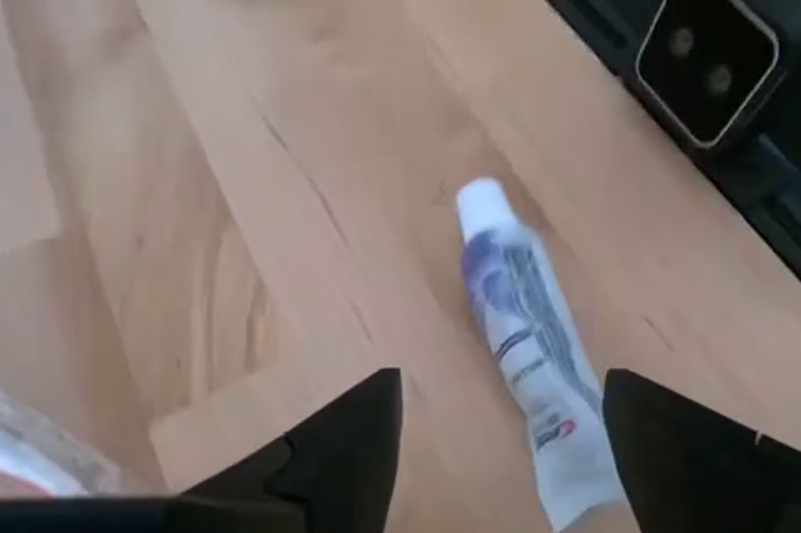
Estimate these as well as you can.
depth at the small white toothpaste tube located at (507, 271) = 15 cm
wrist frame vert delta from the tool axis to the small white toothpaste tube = up by 1 cm
